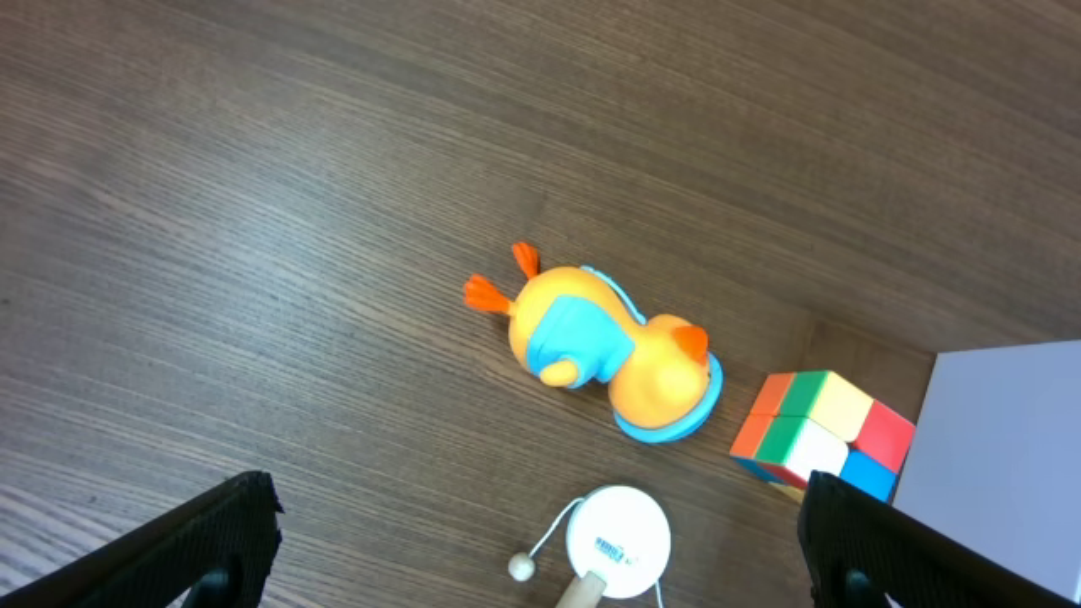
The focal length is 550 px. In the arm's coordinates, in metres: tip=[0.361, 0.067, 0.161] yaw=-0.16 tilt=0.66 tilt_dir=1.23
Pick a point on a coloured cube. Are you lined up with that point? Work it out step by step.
Coloured cube: at (884, 439)
Going straight down, the gripper lands at: (487, 443)
Offset right in the image ≈ 0.173 m
Offset up in the image ≈ 0.004 m
Image right, in the arm's axes = (cos(yaw), sin(yaw)) = (cos(-0.16), sin(-0.16)) = (0.987, -0.159)
Image up, in the arm's axes = (-sin(yaw), cos(yaw)) = (0.159, 0.987)
Move = offset right * image right + offset up * image up = 0.173 * (0.987, -0.159) + 0.004 * (0.159, 0.987) = (0.171, -0.024) m
Target = tip + move = (0.361, 0.067) + (0.171, -0.024) = (0.532, 0.043) m
Length of the move = sqrt(0.171^2 + (-0.024)^2) = 0.173 m
Lined up (within 0.02 m)? 0.173 >= 0.02, so no
